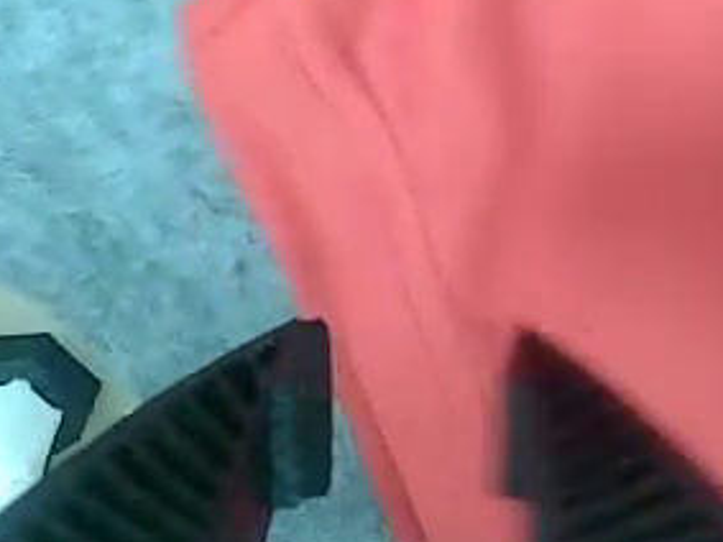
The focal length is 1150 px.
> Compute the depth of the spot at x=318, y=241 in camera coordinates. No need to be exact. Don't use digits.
Seven inches.
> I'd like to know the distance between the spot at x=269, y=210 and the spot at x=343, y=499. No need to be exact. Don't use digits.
Two inches.
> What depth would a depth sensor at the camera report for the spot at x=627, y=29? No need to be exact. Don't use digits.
Six inches.
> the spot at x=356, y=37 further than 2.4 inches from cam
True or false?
True.
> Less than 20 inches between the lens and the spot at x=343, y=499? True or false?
True.
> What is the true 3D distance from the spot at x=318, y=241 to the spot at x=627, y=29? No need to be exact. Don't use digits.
Two inches.
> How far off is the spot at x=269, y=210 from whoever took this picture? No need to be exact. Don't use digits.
Seven inches.
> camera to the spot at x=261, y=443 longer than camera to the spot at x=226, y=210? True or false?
False.
